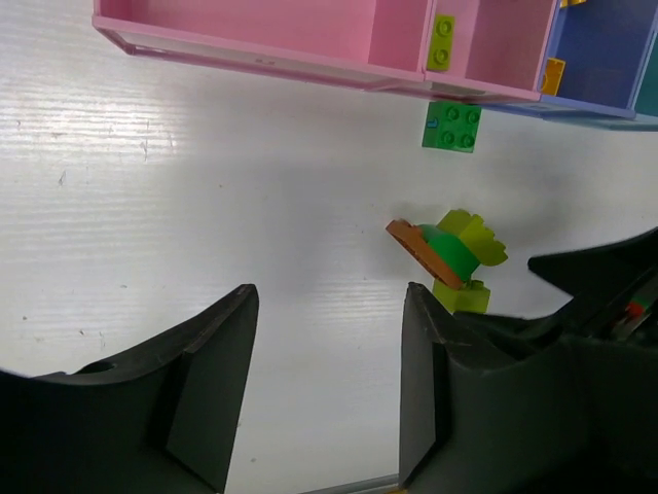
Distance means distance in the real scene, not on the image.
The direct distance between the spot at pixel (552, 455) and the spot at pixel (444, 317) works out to 66 mm.
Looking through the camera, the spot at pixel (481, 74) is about 269 mm away.
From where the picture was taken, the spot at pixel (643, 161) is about 358 mm away.
